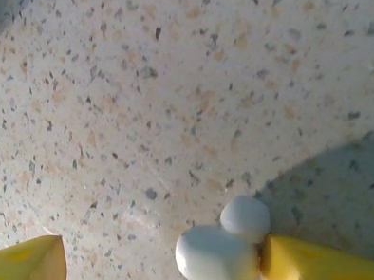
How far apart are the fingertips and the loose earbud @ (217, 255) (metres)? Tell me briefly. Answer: From the end effector fingertips to the loose earbud @ (217, 255) it is 0.014 metres.
